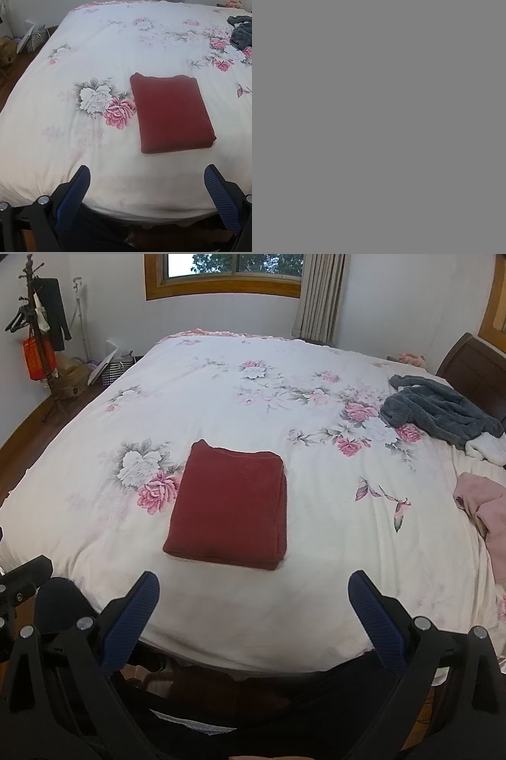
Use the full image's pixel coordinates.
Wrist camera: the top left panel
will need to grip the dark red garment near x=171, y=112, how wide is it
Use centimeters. 22.7 cm
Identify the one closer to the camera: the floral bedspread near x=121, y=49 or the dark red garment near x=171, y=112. the dark red garment
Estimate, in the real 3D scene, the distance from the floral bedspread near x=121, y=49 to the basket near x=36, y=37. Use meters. 1.888 m
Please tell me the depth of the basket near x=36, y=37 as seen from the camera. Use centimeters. 166.2 cm
